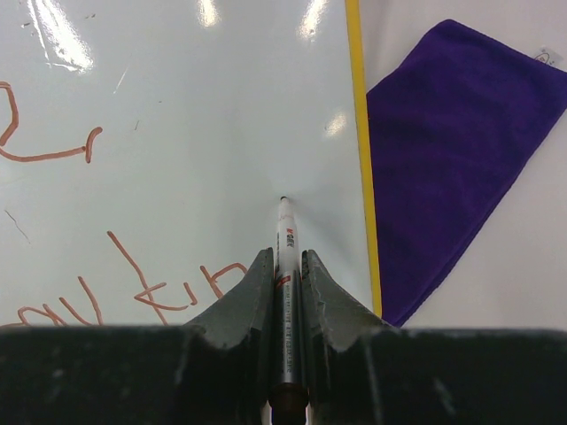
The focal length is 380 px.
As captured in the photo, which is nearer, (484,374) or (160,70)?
(484,374)

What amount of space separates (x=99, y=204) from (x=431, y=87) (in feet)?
0.992

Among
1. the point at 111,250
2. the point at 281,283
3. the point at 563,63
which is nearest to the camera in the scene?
the point at 281,283

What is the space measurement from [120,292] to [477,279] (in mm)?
258

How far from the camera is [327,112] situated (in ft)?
0.630

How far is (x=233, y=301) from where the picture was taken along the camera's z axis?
9.4 centimetres

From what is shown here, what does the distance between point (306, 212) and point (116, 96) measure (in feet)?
0.371

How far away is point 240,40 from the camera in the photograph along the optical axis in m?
0.173

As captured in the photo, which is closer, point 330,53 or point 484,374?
point 484,374

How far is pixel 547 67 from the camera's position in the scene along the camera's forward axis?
1.135ft

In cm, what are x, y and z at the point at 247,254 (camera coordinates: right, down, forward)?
(-2.1, 2.5, 23.0)

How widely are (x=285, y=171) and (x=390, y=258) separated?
13.8 cm

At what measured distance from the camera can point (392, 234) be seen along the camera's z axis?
30.6cm

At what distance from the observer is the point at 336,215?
8.74 inches

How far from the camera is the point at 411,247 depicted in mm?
300

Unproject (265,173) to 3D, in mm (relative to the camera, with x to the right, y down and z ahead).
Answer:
(-9, -21, 205)

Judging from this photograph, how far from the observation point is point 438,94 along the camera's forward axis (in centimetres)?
35.2

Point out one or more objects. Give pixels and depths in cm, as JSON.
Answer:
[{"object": "whiteboard", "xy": [185, 133], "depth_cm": 19.1}, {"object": "white marker", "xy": [285, 237], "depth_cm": 14.9}, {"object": "purple cloth", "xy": [451, 133], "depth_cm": 33.5}]
